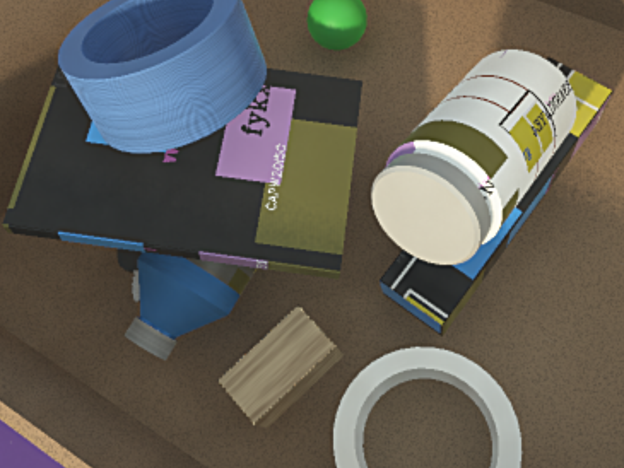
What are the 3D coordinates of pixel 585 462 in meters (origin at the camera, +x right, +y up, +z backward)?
(0.155, -0.129, -0.428)

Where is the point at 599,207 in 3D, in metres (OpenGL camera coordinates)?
(0.182, 0.017, -0.470)

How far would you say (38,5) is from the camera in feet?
1.55

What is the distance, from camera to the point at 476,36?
520mm

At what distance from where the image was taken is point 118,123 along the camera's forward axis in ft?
1.23

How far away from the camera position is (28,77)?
0.49 m

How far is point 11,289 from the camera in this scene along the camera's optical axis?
1.701ft

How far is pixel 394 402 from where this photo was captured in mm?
455

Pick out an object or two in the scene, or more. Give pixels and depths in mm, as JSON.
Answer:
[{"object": "book", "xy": [204, 187], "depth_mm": 422}, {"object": "ball", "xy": [337, 19], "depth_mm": 497}]

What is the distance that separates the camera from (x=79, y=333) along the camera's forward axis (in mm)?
500

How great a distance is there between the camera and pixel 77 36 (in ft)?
1.30
